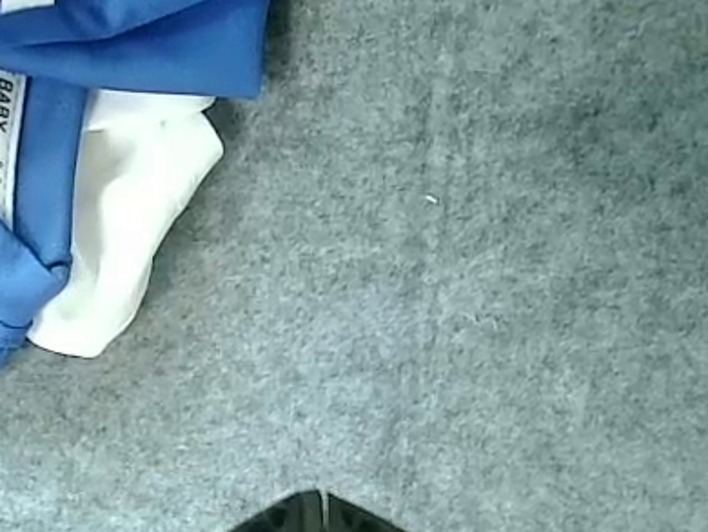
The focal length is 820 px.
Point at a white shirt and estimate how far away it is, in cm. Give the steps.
Location: (129, 207)
Edge pixels: (94, 356), (165, 97)
Size in pixels = sqrt((165 - 94)**2 + (356 - 97)**2) = 269 px
Physical size ~ 7.5 cm
Distance = focal length * physical size / size in pixels = 820 * 7.5 / 269 = 22.9 cm
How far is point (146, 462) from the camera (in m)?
0.261
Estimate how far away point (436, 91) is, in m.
0.226
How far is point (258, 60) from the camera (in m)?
0.215
